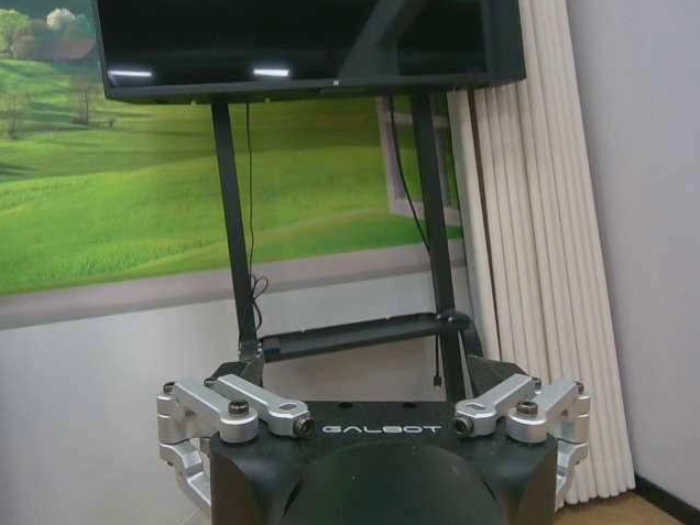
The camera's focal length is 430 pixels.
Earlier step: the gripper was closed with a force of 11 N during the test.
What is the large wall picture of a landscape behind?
The screen and its stand.

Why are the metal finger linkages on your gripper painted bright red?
They aren't red; they're silver.

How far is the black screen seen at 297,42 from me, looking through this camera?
roughly 37.1in

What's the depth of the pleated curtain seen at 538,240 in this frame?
roughly 45.2in

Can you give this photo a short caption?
Robot gripper facing a screen on a stand

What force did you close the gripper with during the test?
I closed the gripper with a force of 11 N.

